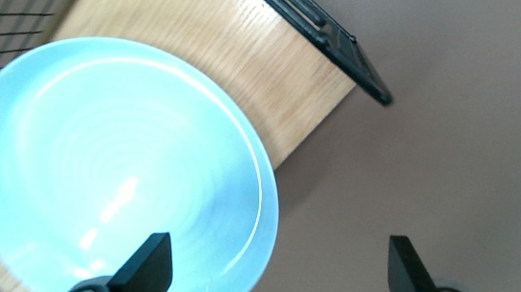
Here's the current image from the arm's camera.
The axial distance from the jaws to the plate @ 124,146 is 6 centimeters.
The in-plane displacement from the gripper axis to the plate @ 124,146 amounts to 10 centimeters to the left and 3 centimeters up.
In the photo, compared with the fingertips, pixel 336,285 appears lower.
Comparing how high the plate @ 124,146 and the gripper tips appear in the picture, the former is higher.
